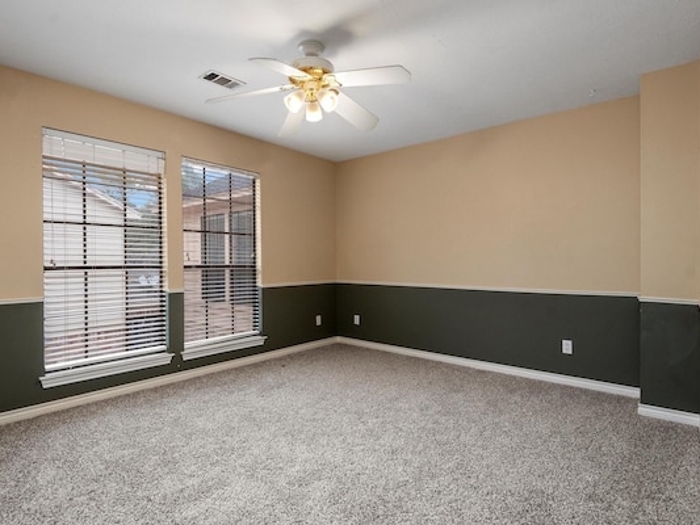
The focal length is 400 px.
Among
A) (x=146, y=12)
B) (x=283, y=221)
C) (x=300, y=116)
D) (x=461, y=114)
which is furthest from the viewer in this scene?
(x=283, y=221)

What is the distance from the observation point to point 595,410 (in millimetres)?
3184

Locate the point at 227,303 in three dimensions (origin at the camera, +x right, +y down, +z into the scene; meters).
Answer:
(-1.36, 0.46, 4.42)

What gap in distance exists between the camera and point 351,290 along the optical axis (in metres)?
5.58

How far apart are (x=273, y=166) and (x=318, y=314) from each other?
2.03 m

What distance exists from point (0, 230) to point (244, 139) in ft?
7.98

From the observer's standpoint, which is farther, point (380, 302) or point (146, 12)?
point (380, 302)

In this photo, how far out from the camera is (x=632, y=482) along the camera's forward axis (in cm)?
215

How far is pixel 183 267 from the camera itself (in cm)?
390

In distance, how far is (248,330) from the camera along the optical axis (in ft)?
15.2

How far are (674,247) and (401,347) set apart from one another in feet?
9.60

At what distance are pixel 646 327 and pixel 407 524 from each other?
2433 millimetres

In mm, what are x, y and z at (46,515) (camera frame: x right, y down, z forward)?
(-1405, 1169, 1809)

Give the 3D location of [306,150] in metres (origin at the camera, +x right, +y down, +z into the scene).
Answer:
(-0.56, -1.43, 5.10)

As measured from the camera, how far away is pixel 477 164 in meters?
4.42

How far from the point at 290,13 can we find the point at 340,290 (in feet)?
12.8

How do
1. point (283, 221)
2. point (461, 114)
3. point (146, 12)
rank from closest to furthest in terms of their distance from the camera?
1. point (146, 12)
2. point (461, 114)
3. point (283, 221)

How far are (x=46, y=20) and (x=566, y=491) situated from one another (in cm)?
384

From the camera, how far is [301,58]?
2.54m

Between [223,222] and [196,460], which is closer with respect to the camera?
[196,460]

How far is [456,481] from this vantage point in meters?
2.15

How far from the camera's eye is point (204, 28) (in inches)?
94.3

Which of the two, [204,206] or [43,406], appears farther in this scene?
[204,206]
